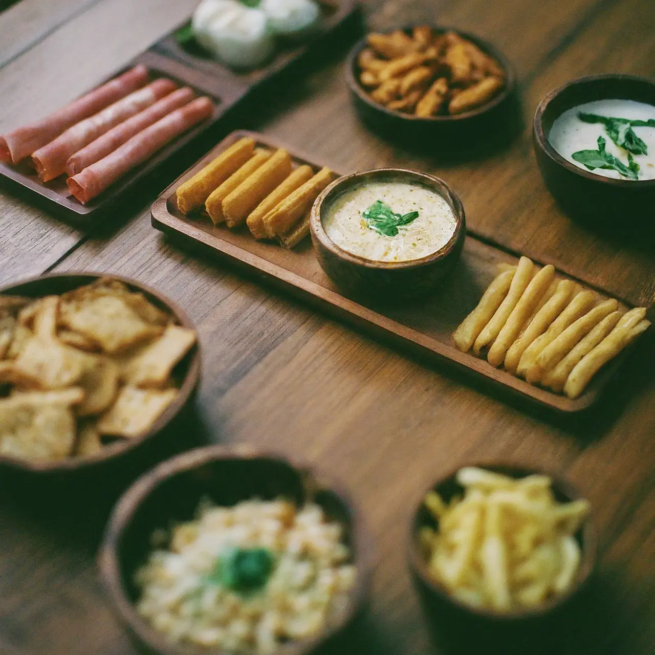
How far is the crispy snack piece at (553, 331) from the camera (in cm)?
79.6
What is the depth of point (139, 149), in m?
0.900
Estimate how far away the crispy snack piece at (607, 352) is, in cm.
78.3
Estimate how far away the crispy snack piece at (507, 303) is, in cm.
80.9
